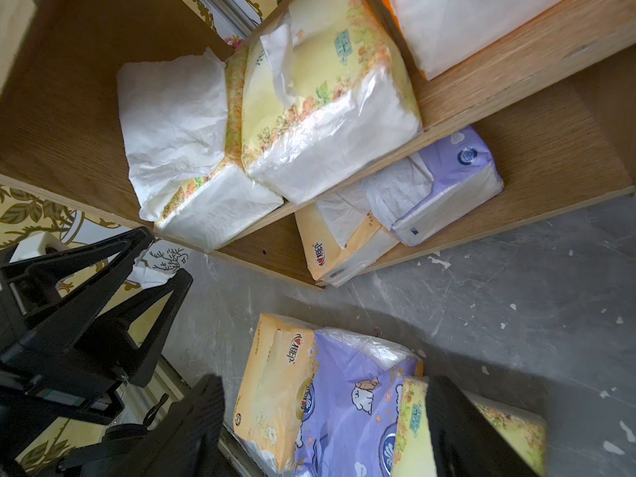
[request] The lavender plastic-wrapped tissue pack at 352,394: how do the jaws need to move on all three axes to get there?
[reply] right 2.7 centimetres, down 15.0 centimetres and forward 10.4 centimetres
